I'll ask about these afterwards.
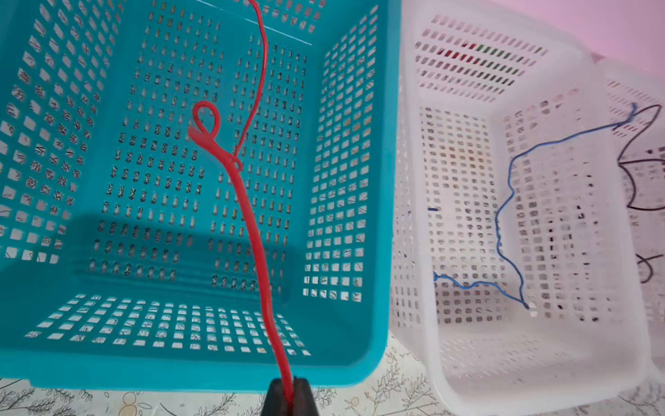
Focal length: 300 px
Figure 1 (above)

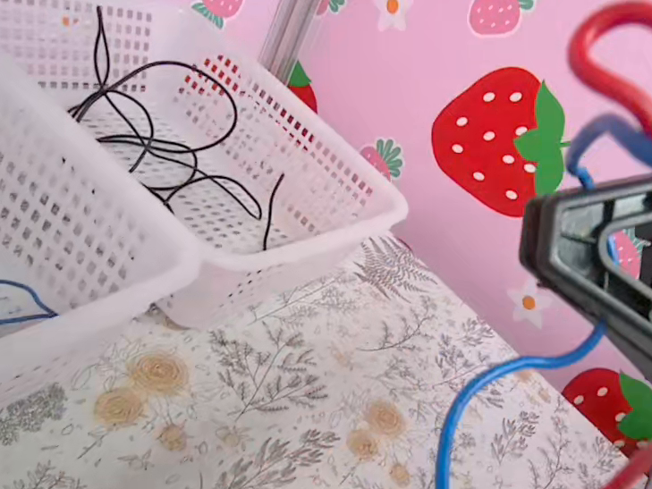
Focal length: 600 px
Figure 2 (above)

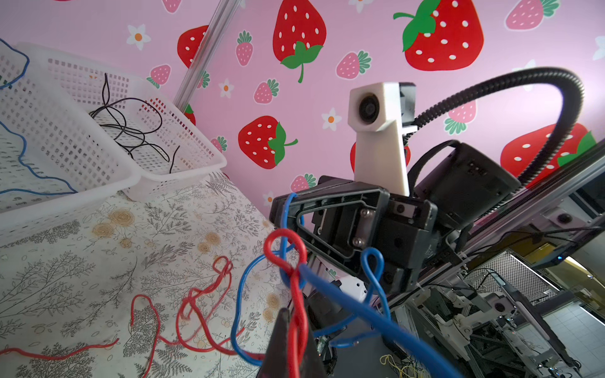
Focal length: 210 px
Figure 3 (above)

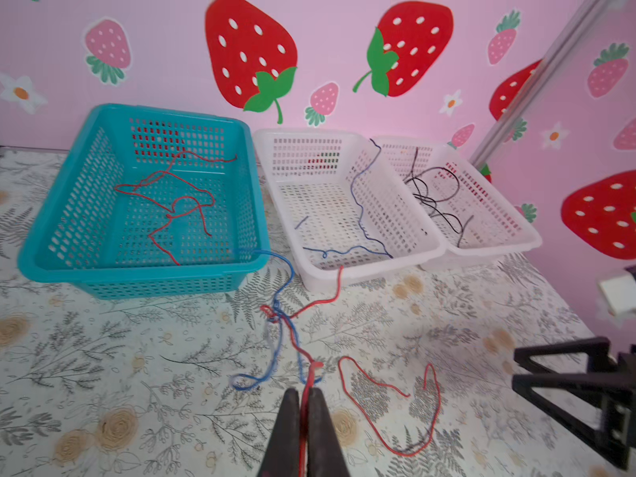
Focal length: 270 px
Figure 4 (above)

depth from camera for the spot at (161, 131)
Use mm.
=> 503
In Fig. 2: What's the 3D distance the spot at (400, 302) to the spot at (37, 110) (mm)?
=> 360
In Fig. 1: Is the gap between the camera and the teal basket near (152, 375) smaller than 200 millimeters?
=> Yes
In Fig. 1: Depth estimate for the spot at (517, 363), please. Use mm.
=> 306
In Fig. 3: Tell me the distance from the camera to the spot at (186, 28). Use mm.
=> 645
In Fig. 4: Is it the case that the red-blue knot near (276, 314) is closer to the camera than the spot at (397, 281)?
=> Yes
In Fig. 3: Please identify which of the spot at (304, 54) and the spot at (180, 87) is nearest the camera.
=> spot at (304, 54)
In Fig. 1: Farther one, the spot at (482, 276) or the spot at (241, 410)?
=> spot at (482, 276)
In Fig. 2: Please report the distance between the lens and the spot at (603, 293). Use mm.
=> 121
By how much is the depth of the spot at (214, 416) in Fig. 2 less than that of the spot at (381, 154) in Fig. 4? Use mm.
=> 98
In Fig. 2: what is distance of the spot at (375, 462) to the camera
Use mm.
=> 493
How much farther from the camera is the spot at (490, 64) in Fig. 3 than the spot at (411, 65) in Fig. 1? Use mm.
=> 245
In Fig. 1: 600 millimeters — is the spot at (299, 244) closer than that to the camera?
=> Yes
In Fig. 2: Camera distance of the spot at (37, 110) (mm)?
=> 475
